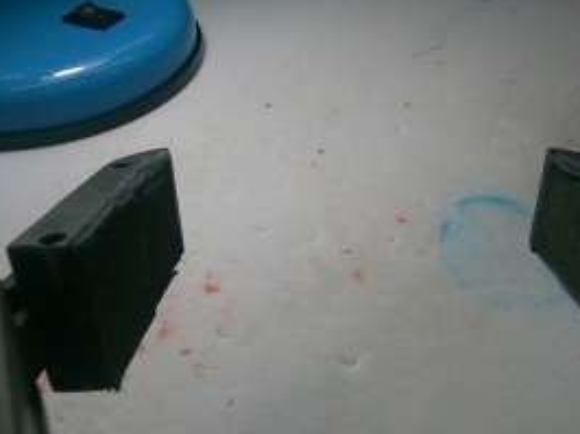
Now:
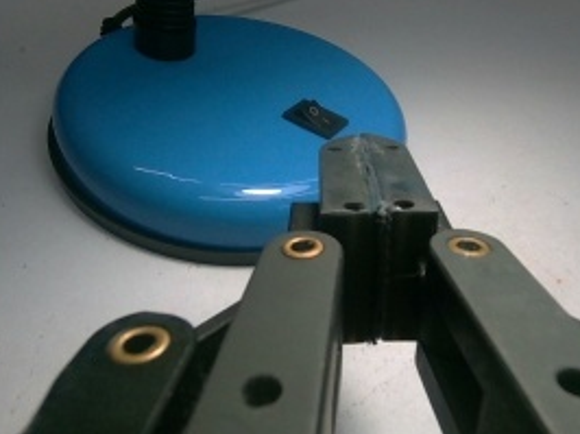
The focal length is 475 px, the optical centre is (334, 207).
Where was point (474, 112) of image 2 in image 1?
[283, 0]
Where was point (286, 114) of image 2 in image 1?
[65, 17]
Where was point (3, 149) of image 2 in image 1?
out of view
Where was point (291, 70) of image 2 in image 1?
out of view
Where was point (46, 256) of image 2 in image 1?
out of view
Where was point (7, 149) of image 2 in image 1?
out of view
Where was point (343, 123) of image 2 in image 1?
[119, 17]
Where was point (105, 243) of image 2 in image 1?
out of view
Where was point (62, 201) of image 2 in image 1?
out of view
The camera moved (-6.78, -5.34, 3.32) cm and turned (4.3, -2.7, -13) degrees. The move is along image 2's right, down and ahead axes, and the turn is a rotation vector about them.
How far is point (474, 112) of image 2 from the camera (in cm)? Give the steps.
Same point in image 1: (283, 0)
Lens distortion: small
With the camera's turn undone = (283, 0) rotated by (-4.3, 2.7, 13) degrees = (349, 38)
Parallax in x = 349 - 474 = -125 px
Pixels from centre = 349 - 334 = 15 px
Depth = (focal length * move right - pixels from centre * move ahead) / parallax = (475 * (-6.78) - 15 * 3.32) / (-125) = (-3220.5 - 49.8) / (-125) = -3270.3 / (-125) = 26.2 cm
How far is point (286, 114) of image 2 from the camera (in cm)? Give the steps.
Same point in image 1: (65, 17)
Lens distortion: small
With the camera's turn undone = (65, 17) rotated by (-4.3, 2.7, 13) degrees = (144, 11)
Parallax in x = 144 - 286 = -142 px
Pixels from centre = 144 - 334 = -190 px
Depth = (focal length * move right - pixels from centre * move ahead) / parallax = (475 * (-6.78) - (-190) * 3.32) / (-142) = (-3220.5 - (-630.8)) / (-142) = -2589.7 / (-142) = 18.2 cm
